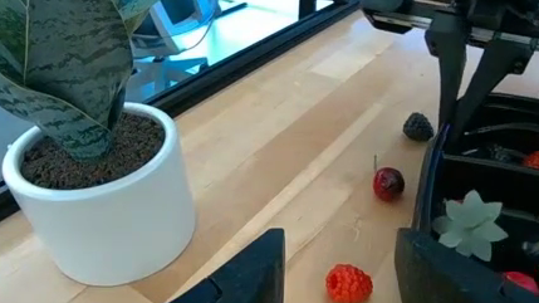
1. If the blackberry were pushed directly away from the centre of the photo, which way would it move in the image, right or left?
Right.
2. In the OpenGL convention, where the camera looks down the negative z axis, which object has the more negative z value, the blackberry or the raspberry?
The blackberry.
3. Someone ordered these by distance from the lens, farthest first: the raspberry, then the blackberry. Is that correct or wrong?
Wrong.
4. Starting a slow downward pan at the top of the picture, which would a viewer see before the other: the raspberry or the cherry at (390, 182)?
The cherry.
